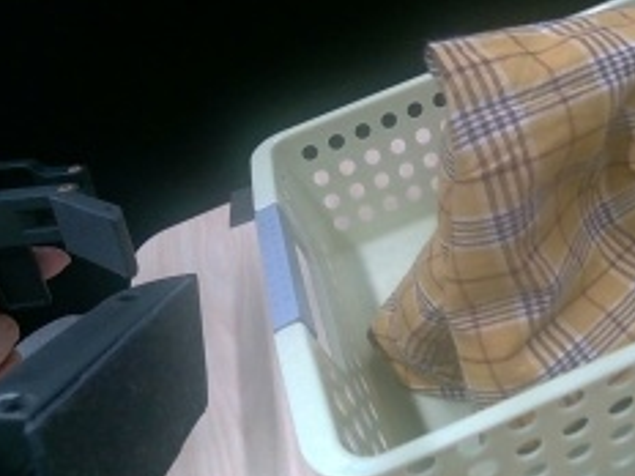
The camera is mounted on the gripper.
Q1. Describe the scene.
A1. A pale green plastic basket with round holes in its sides sits on a light wooden surface, with a yellowish plaid cloth draped partly inside it. Dark gripper jaws reach in from the left, with a bit of a person's fingers showing behind them. The background is very dark.

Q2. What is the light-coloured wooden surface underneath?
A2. The plastic basket.

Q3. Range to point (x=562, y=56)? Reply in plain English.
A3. From where the picture was taken, point (x=562, y=56) is about 166 millimetres away.

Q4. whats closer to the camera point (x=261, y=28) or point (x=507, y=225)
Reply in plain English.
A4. Point (x=261, y=28) and point (x=507, y=225) differ in depth, and the closer of them is point (x=507, y=225).

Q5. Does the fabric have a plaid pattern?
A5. Yes, it does.

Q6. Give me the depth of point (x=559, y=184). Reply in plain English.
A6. Point (x=559, y=184) sits 176 millimetres from the camera.

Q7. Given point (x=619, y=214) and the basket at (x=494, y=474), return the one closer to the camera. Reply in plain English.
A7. Between the basket at (x=494, y=474) and point (x=619, y=214), the nearer to the camera turns out to be the basket at (x=494, y=474).

